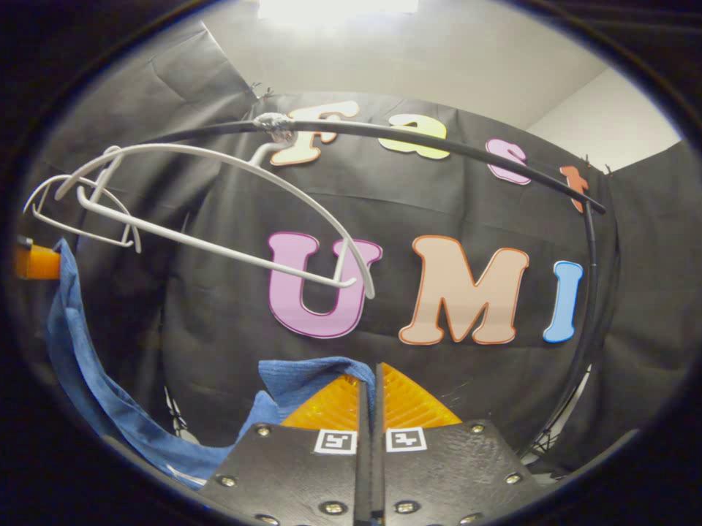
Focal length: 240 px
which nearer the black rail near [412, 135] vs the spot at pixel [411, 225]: black rail near [412, 135]
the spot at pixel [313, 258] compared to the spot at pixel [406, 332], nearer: spot at pixel [406, 332]
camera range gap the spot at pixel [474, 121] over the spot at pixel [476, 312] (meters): 0.210
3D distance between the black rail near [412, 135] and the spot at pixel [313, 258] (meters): 0.417
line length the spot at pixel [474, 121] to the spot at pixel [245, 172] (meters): 0.903
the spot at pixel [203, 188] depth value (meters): 0.580
